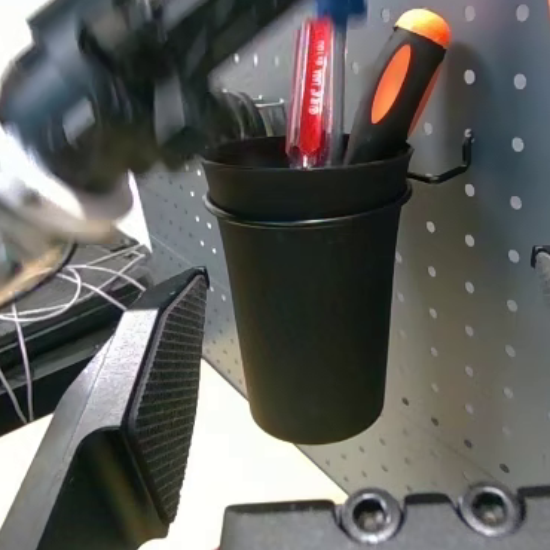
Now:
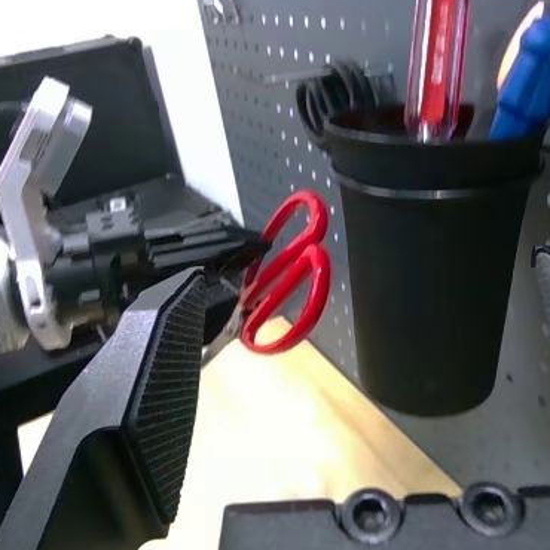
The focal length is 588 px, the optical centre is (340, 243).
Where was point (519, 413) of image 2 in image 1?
[416, 436]
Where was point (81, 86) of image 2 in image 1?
out of view
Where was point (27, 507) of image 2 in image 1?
on the gripper
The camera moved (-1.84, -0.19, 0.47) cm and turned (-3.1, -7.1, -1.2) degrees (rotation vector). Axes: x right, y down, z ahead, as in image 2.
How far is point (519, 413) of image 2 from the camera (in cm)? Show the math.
In image 1: (416, 436)
Lens distortion: small
Without the rotation = (416, 436) rotated by (3.1, 7.1, 1.2) degrees = (486, 408)
Shift in x = 486 - 519 = -33 px
Pixels from centre = 486 - 340 = 146 px
Depth = (focal length × move right - pixels from centre × move ahead) / shift = (588 × (-1.84) - 146 × 0.47) / (-33) = (-1081.92 - 68.62) / (-33) = -1150.54 / (-33) = 34.9 cm
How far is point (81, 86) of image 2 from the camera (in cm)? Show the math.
In image 1: out of view, so can't triangulate
Depth by eye ≈ 130.2 cm
